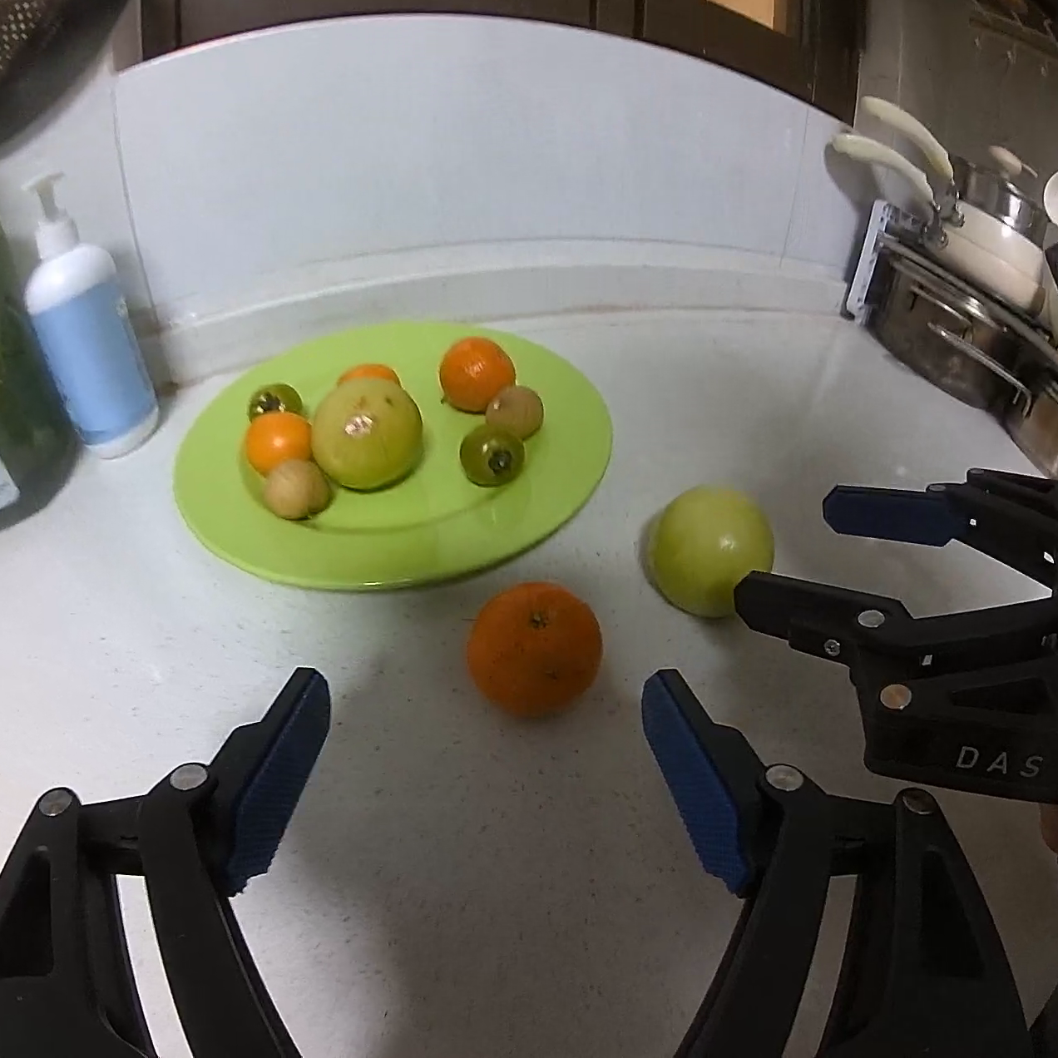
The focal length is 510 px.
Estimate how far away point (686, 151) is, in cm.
31.5
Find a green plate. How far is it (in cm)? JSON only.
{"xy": [433, 526], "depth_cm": 20.4}
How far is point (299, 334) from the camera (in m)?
0.329
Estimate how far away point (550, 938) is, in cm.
11.0
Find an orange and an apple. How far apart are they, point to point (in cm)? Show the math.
Orange: at (535, 643), depth ≈ 14.1 cm
Apple: at (710, 534), depth ≈ 16.4 cm
Gap in the image plane ≈ 7.1 cm
Depth gap = 16.4 − 14.1 = 2.3 cm
Straight-line distance = √(gap in the image plane² + depth gap²) = √(7.1² + 2.3²) = 7.5 cm
